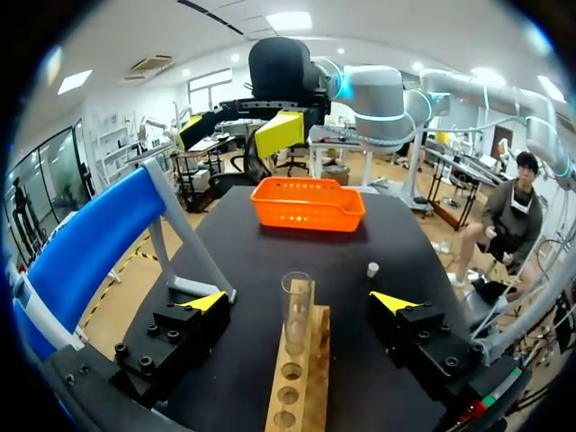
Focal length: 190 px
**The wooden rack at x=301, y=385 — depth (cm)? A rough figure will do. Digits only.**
15

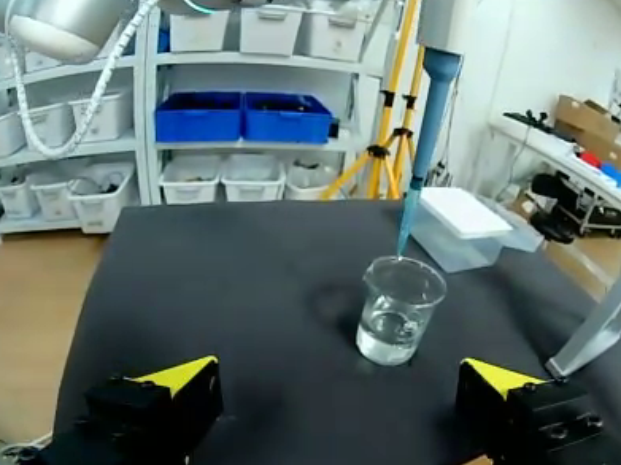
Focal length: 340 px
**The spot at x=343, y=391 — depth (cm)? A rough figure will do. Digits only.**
26

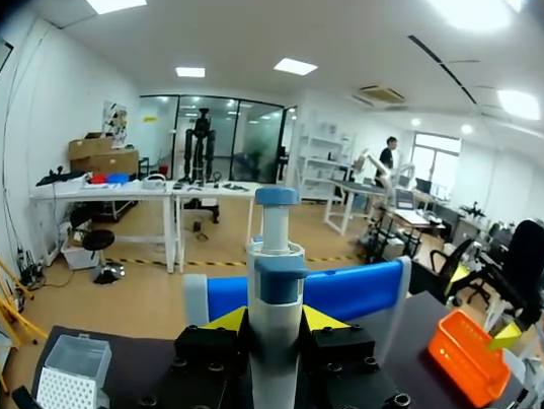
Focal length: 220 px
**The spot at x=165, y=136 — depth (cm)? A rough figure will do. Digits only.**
493

